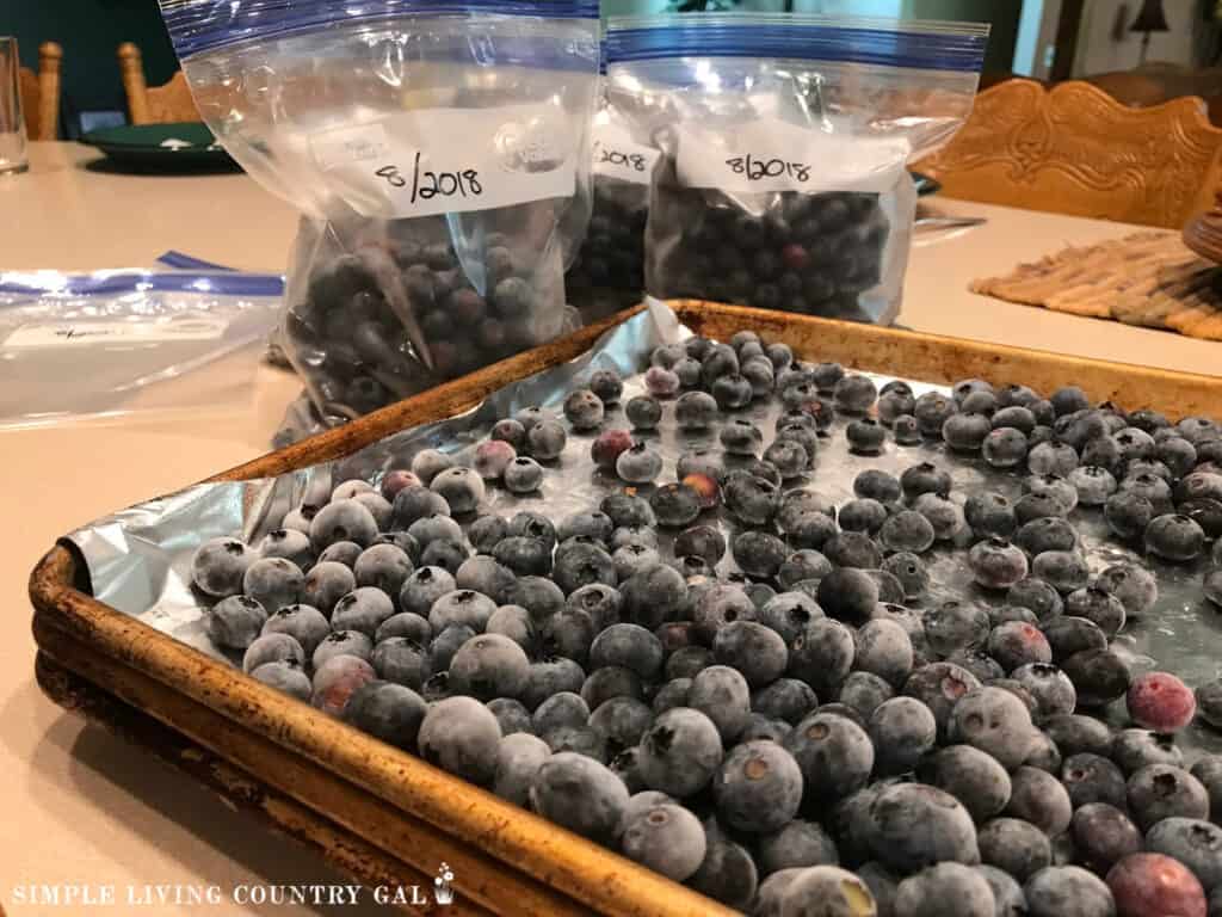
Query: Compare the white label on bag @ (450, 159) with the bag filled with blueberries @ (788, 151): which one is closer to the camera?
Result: the white label on bag
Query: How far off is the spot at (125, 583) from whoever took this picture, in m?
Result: approximately 0.510 meters
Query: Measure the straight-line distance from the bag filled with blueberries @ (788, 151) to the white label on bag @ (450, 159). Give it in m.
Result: approximately 0.188 meters
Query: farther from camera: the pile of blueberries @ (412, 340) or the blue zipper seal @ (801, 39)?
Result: the blue zipper seal
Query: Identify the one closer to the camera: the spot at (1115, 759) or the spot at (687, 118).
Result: the spot at (1115, 759)
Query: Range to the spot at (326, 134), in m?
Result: approximately 0.631 meters
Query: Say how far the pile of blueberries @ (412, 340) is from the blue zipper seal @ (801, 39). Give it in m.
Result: approximately 0.276 meters
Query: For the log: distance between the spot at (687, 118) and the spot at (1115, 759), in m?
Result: approximately 0.426 meters
